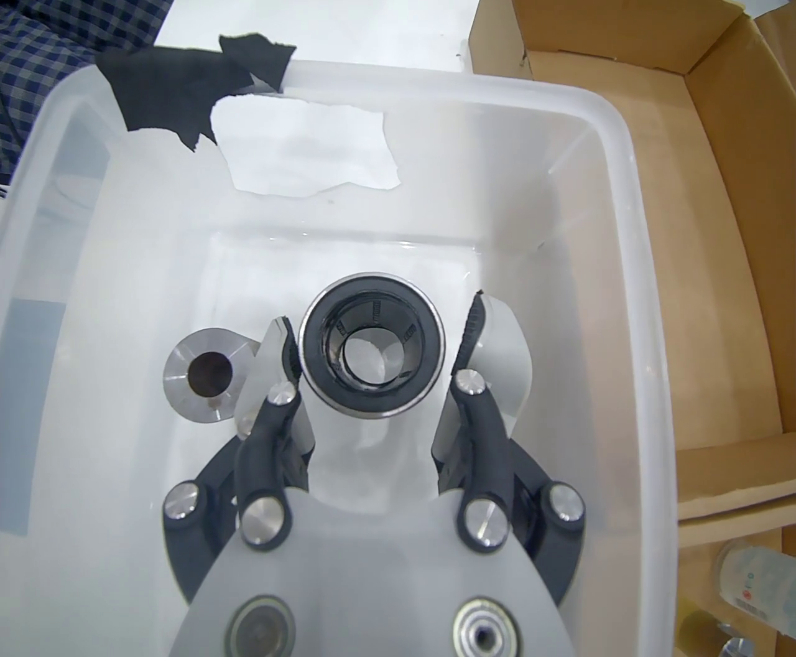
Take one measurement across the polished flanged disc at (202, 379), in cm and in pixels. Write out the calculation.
True size: about 3.7 cm
Edges: (188, 419), (222, 328)
Apparent size = sqrt((222 - 188)^2 + (419 - 328)^2) = 97 px
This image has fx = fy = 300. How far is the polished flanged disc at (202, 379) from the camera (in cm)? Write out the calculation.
Distance from the camera = focal length * true size / apparent size = 300 * 3.7 / 97 = 11.4 cm
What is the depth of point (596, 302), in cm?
9.6
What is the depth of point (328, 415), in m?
0.17
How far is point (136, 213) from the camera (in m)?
0.14
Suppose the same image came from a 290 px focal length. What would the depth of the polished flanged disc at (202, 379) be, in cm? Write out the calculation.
Distance from the camera = focal length * true size / apparent size = 290 * 3.7 / 97 = 11.1 cm
